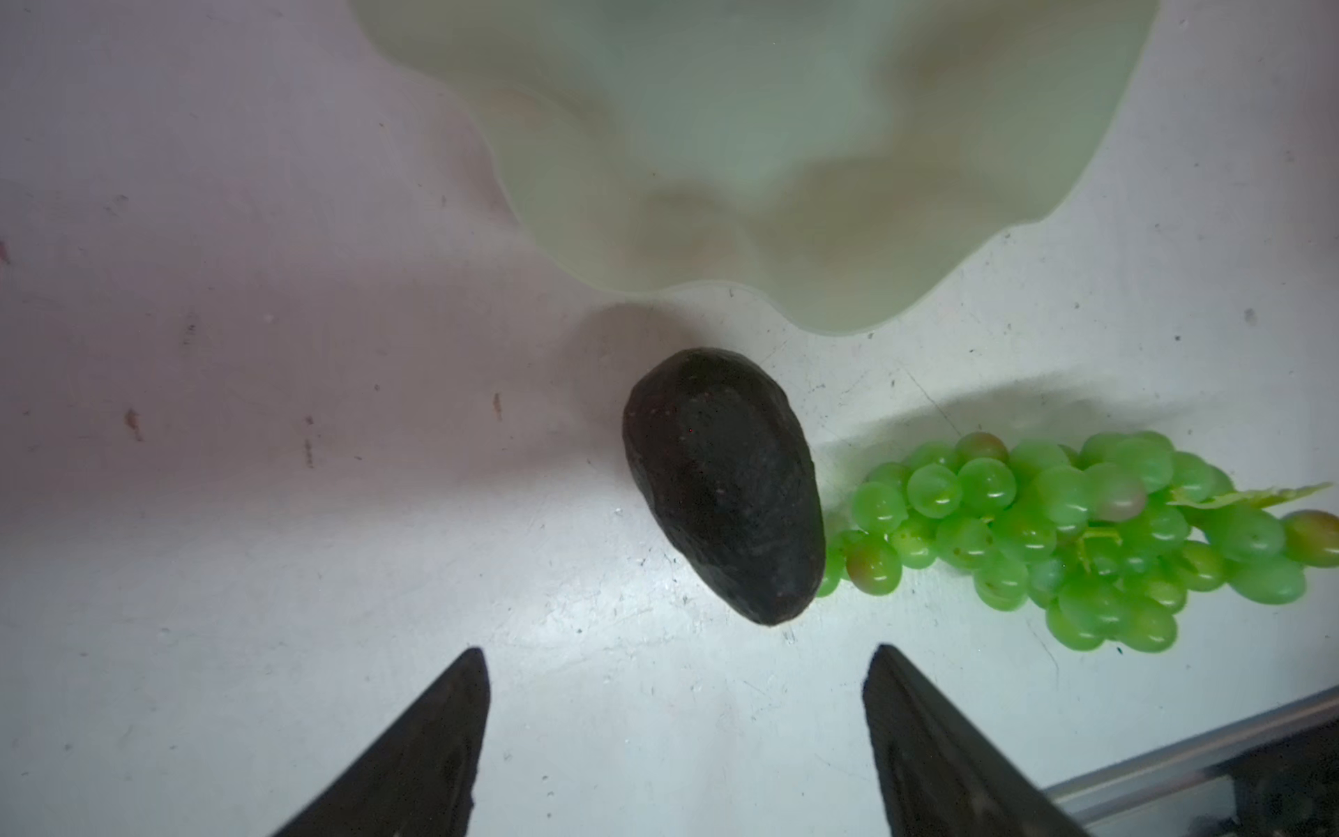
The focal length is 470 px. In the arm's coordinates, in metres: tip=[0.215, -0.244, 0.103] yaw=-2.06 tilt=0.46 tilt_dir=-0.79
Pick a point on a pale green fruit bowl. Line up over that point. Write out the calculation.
Pale green fruit bowl: pixel (797, 149)
Spot straight below the gripper: (631, 541)
Error right in the picture ≈ 0.065 m
Error up in the picture ≈ 0.142 m
Picture right, in the arm's axes = (cos(yaw), sin(yaw)) = (cos(-2.06), sin(-2.06)) = (-0.470, -0.883)
Picture up, in the arm's axes = (-sin(yaw), cos(yaw)) = (0.883, -0.470)
Move = error right · picture right + error up · picture up = 0.065 · (-0.470, -0.883) + 0.142 · (0.883, -0.470) = (0.095, -0.124) m
New position = tip + move = (0.215, -0.244) + (0.095, -0.124) = (0.310, -0.368) m
Length of the move = √(0.095² + (-0.124)²) = 0.156 m
Lined up already (within 0.02 m)? 0.156 ≥ 0.02, so no
